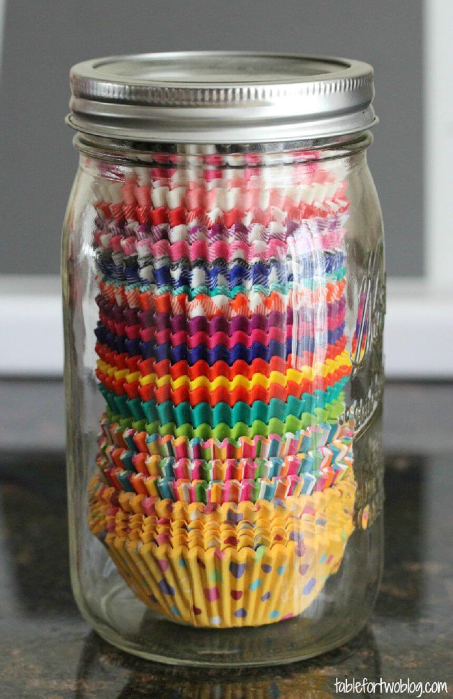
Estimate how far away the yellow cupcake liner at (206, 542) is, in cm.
48.6
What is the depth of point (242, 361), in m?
0.476
